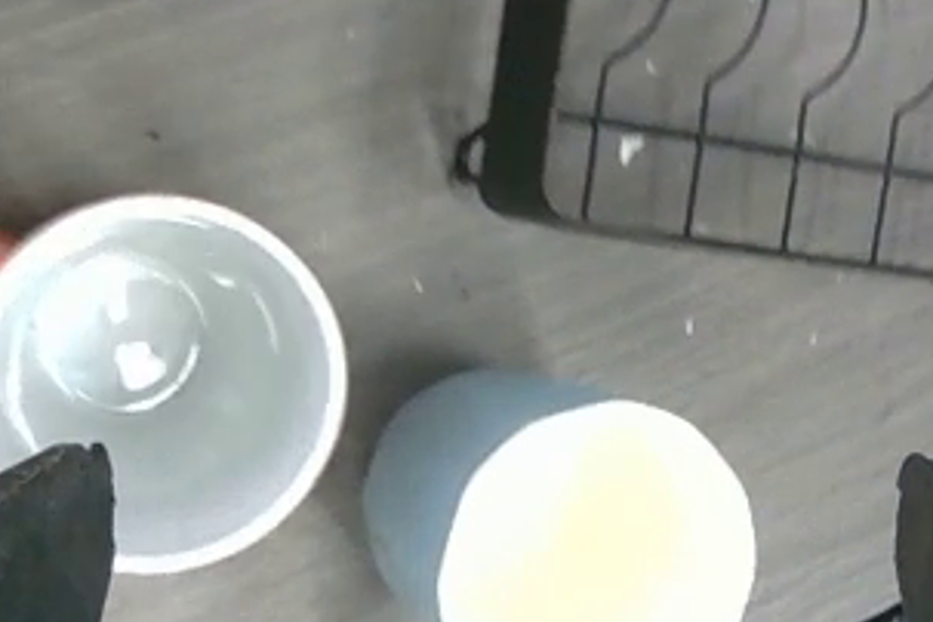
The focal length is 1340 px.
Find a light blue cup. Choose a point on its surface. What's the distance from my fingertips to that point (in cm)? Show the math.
Where the fingertips would meet: pixel (500, 473), depth ≈ 14.9 cm
Light blue cup: pixel (555, 503), depth ≈ 31.6 cm
Forward = object depth − fingertip depth = 31.6 − 14.9 = 16.7 cm
Right of the fingertips ≈ 1.0 cm
Down from the fingertips ≈ 2.7 cm
Total distance = √(forward² + right² + down²) = √(16.7² + 1.0² + 2.7²) = 16.9 cm
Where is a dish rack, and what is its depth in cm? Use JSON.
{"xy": [919, 35], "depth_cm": 46.7}
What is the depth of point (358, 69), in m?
0.40
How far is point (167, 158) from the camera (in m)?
0.38
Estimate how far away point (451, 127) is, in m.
0.41
